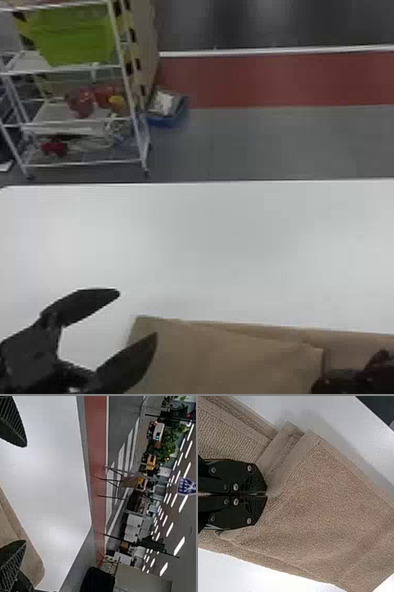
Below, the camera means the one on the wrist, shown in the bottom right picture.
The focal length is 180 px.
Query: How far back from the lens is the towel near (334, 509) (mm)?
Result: The towel near (334, 509) appears at a camera distance of 232 millimeters.
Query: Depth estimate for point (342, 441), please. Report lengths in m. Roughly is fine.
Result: The distance between the lens and point (342, 441) is 0.21 meters.
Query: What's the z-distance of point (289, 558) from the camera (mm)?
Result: The depth of point (289, 558) is 251 millimeters.
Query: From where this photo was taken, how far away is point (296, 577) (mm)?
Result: The camera is separated from point (296, 577) by 310 millimeters.
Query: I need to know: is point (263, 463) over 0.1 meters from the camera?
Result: yes
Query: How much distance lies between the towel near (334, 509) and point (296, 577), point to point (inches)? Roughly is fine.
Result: In the real scene, the towel near (334, 509) and point (296, 577) are separated by 6 inches, point to point.
